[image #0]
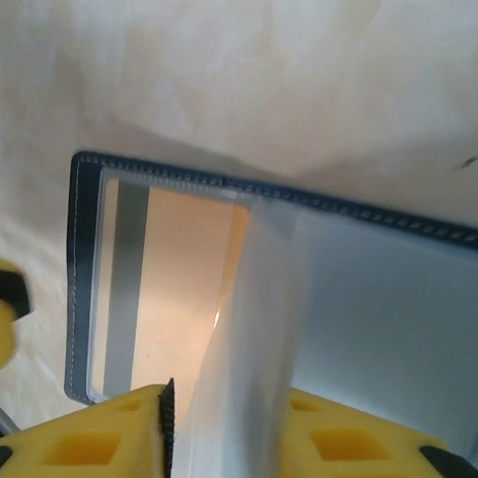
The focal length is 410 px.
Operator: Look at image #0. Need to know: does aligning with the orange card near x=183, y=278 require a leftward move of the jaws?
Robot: yep
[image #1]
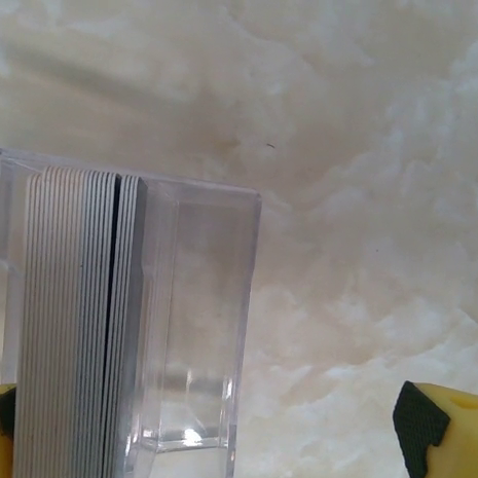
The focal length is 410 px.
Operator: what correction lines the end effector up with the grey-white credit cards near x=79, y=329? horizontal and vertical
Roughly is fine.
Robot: I'd say 1 in left and 1 in up.
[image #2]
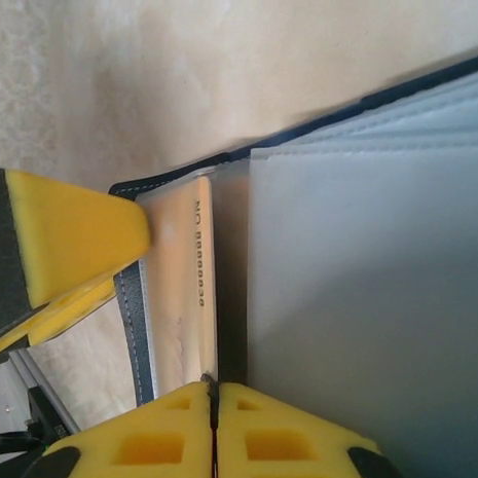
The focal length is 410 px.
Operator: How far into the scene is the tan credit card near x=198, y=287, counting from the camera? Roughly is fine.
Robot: Its depth is about 4 in.
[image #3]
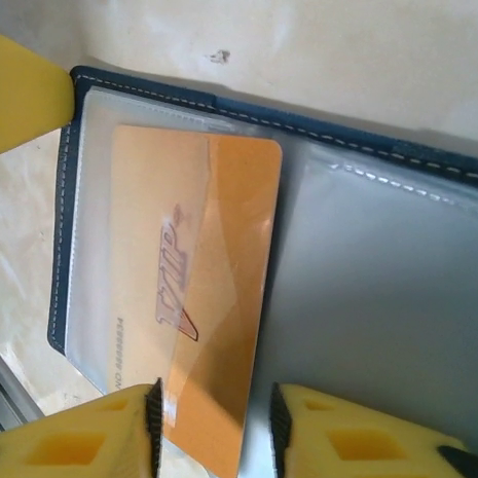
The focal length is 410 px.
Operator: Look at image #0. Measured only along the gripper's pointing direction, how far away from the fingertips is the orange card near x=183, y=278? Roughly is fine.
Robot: 2 in forward.
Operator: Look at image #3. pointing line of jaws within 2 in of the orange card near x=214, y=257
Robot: yep
